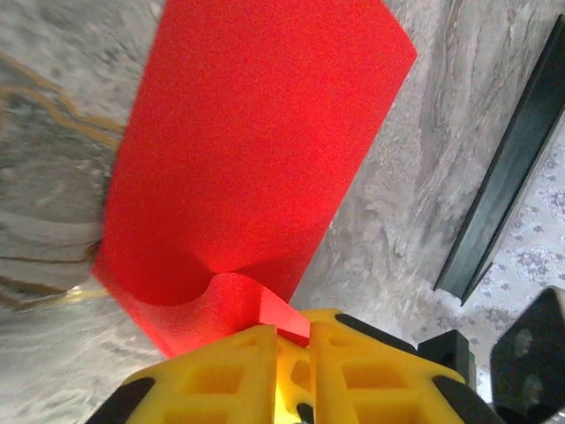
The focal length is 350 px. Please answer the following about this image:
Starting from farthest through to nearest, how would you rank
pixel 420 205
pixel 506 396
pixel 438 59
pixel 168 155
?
pixel 420 205
pixel 438 59
pixel 506 396
pixel 168 155

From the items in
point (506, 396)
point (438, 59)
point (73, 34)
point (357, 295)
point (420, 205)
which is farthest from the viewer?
point (420, 205)

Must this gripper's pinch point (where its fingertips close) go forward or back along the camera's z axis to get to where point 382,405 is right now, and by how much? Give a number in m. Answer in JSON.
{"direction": "back", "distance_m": 0.036}

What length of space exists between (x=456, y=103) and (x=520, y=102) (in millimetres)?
219

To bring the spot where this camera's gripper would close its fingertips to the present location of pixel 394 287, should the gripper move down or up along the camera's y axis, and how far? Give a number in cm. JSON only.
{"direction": "down", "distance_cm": 3.4}

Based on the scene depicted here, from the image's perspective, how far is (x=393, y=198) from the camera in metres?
0.216

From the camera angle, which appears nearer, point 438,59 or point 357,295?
point 438,59

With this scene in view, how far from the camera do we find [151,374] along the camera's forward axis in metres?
0.064

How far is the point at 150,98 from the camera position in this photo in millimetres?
75

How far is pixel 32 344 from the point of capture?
80 millimetres

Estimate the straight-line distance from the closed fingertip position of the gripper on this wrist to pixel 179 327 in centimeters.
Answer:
4.0

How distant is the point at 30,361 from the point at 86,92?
0.064m

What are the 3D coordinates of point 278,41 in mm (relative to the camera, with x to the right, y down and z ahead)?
(-2, -45, 91)

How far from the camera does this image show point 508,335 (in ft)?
0.413

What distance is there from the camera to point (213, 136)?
3.55 inches

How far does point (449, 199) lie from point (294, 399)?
278mm

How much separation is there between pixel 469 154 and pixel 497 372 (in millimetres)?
240

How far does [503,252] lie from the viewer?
613 millimetres

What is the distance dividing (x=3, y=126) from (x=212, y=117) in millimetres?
42

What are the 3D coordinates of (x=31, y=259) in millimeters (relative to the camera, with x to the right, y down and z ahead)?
(-53, 10, 71)

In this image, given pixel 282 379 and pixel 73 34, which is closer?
pixel 73 34

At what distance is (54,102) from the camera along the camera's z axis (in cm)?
6.3

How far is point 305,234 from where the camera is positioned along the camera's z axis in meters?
0.144

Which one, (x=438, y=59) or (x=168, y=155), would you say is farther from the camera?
(x=438, y=59)

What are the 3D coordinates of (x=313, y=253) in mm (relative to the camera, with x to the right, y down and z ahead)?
(13, 20, 167)

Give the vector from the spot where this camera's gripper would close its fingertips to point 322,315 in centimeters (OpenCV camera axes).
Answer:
(1.4, 0.9, 5.5)

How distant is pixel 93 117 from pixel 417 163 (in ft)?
0.646
